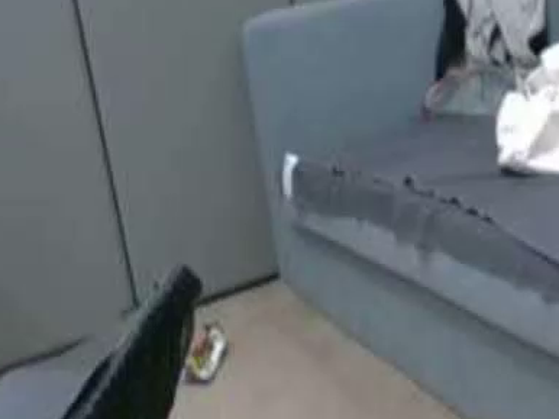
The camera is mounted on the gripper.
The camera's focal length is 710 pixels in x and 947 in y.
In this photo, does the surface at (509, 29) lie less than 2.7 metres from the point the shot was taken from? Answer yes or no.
yes
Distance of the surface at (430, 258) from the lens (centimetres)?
108.6 centimetres
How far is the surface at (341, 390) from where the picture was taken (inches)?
52.3 inches
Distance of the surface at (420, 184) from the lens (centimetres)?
113.9 centimetres
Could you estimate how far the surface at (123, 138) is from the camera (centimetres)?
184.6 centimetres
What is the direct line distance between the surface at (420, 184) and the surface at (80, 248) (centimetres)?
99.9 centimetres
